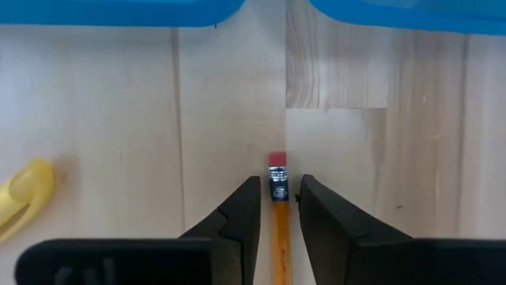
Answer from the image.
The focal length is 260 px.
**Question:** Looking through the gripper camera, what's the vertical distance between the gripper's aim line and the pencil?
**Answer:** 0.007 metres up

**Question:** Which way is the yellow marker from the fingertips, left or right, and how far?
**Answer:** 0.101 metres to the left

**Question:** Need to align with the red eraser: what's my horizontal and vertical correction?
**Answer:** 0.002 metres to the left / 0.014 metres up

